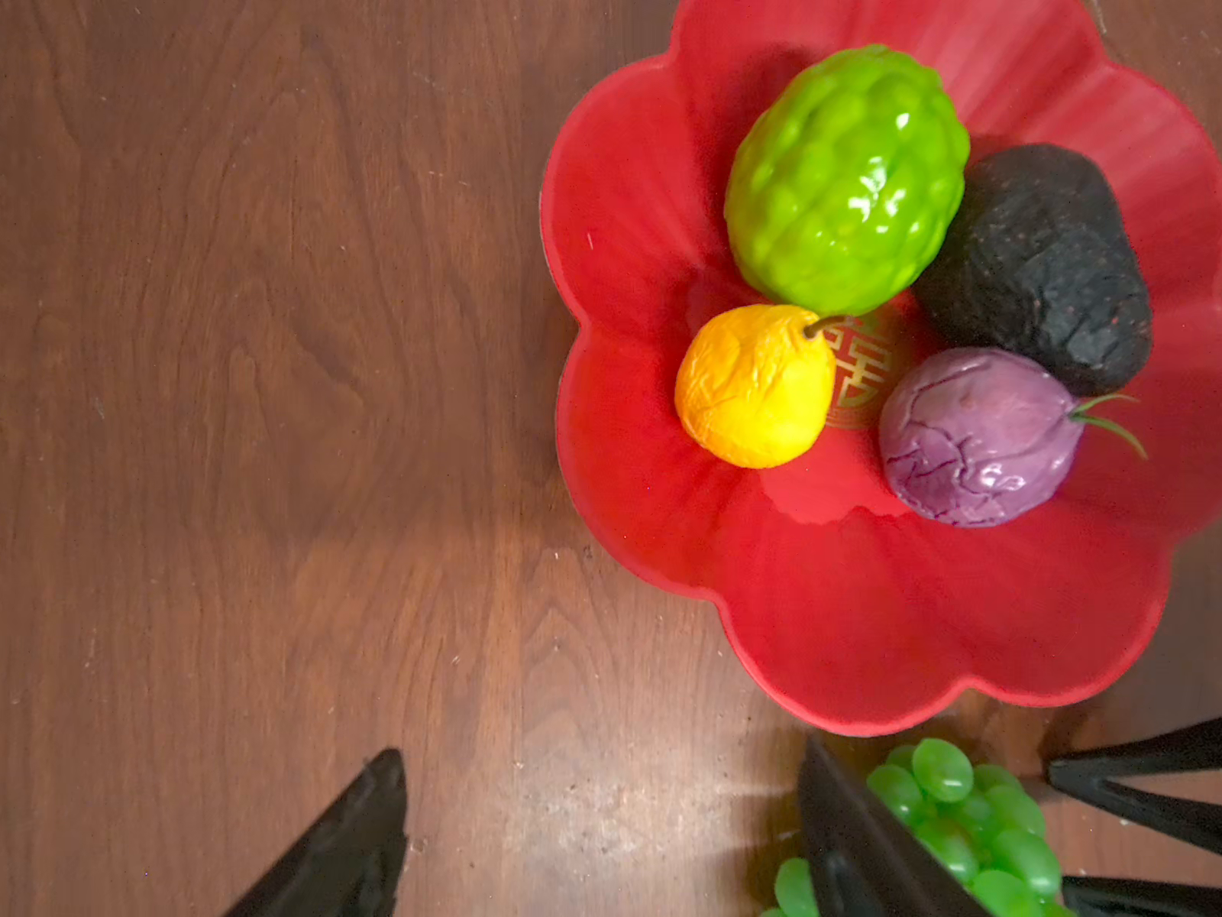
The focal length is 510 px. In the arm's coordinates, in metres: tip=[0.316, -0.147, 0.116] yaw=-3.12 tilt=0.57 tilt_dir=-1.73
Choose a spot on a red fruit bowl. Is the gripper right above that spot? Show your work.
Red fruit bowl: at (876, 620)
Spot straight below the gripper: (570, 639)
Offset right in the image ≈ 0.103 m
Offset up in the image ≈ 0.010 m
Image right, in the arm's axes = (cos(yaw), sin(yaw)) = (cos(-3.12), sin(-3.12)) = (-1.000, -0.022)
Image up, in the arm's axes = (-sin(yaw), cos(yaw)) = (0.022, -1.000)
Move = offset right × image right + offset up × image up = 0.103 × (-1.000, -0.022) + 0.010 × (0.022, -1.000) = (-0.103, -0.012) m
New position = tip + move = (0.316, -0.147) + (-0.103, -0.012) = (0.213, -0.159) m
Length of the move = √((-0.103)² + (-0.012)²) = 0.104 m
Lined up (within 0.02 m)? 0.104 ≥ 0.02, so no
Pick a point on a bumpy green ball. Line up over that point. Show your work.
Bumpy green ball: at (845, 182)
Spot straight below the gripper: (570, 639)
Offset right in the image ≈ 0.081 m
Offset up in the image ≈ 0.138 m
Image right, in the arm's axes = (cos(yaw), sin(yaw)) = (cos(-3.12), sin(-3.12)) = (-1.000, -0.022)
Image up, in the arm's axes = (-sin(yaw), cos(yaw)) = (0.022, -1.000)
Move = offset right × image right + offset up × image up = 0.081 × (-1.000, -0.022) + 0.138 × (0.022, -1.000) = (-0.078, -0.140) m
New position = tip + move = (0.316, -0.147) + (-0.078, -0.140) = (0.238, -0.287) m
Length of the move = √((-0.078)² + (-0.140)²) = 0.160 m
Lined up before the move (within 0.02 m)? 0.160 ≥ 0.02, so no
